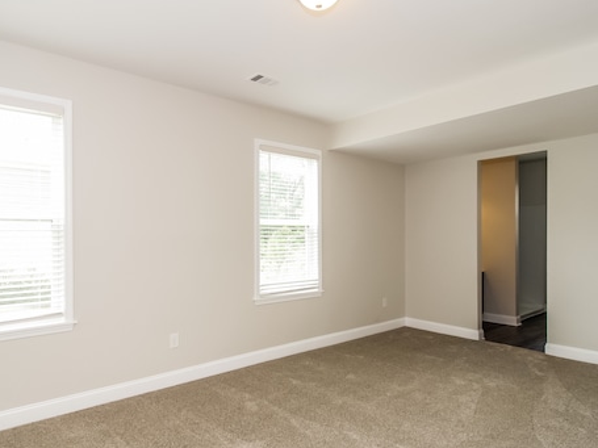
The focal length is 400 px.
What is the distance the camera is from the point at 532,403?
3.13m

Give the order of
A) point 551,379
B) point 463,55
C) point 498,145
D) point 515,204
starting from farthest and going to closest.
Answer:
point 515,204, point 498,145, point 551,379, point 463,55

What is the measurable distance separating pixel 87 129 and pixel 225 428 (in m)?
2.37

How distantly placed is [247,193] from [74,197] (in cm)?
161

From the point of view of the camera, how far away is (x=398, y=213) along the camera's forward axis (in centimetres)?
574

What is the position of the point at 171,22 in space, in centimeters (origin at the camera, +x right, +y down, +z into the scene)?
(-80, -125, 245)

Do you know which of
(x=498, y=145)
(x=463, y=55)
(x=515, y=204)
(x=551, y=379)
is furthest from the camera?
(x=515, y=204)

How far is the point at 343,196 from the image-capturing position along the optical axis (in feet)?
16.2

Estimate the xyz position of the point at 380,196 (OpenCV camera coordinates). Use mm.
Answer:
(1066, -361, 5461)

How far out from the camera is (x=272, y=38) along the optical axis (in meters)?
2.71

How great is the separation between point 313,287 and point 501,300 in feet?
10.1

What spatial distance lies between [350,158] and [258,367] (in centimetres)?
273

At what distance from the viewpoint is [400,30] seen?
2678mm

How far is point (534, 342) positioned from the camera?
5001 millimetres

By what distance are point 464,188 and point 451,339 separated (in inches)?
74.3

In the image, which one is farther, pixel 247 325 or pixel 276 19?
pixel 247 325

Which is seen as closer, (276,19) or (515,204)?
(276,19)

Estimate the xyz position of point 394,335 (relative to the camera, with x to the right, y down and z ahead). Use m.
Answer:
(1.21, 1.44, 5.21)

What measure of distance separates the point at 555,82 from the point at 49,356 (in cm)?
415

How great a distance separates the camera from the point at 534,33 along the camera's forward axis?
9.11ft

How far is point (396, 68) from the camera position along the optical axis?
3.26 meters

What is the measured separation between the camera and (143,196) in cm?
318

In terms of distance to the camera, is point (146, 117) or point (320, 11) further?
point (146, 117)
